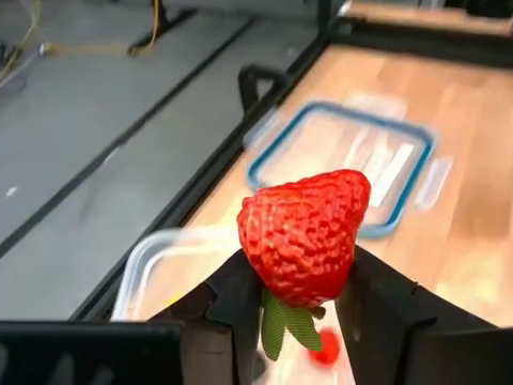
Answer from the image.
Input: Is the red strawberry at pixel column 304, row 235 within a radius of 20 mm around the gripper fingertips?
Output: No
